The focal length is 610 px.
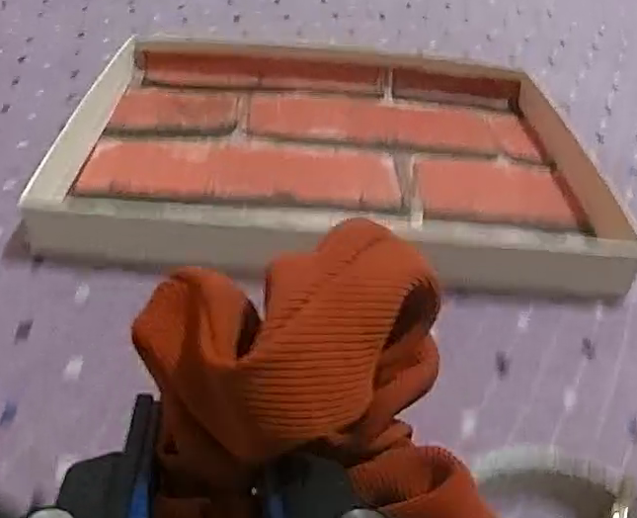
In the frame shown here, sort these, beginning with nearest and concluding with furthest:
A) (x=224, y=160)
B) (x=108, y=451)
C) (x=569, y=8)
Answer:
1. (x=108, y=451)
2. (x=224, y=160)
3. (x=569, y=8)

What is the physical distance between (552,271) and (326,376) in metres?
0.246

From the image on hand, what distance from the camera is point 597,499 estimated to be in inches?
7.90

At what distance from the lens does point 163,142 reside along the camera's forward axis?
38.9cm

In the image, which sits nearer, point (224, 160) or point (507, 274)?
point (507, 274)

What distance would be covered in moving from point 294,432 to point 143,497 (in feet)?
0.079

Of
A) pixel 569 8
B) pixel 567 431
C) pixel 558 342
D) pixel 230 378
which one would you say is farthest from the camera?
pixel 569 8

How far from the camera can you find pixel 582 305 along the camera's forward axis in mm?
308

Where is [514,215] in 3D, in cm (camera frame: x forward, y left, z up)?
(36.5, -12.2, 2.6)

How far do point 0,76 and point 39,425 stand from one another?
0.382 metres

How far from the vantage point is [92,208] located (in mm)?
279

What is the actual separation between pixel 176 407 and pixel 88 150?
317 millimetres

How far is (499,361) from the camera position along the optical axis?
0.890 ft

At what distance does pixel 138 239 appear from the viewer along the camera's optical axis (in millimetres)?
286

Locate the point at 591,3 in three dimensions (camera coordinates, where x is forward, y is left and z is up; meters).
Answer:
(0.840, -0.450, 0.392)

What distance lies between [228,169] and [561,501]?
267 mm

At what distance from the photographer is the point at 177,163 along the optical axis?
37.1 cm

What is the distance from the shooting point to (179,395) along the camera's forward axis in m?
0.094

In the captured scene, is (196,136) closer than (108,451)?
No

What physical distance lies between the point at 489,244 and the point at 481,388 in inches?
2.79

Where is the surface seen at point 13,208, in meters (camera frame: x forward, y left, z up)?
(0.322, 0.176, 0.030)

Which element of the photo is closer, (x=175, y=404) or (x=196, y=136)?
(x=175, y=404)

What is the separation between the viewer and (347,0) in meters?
0.670
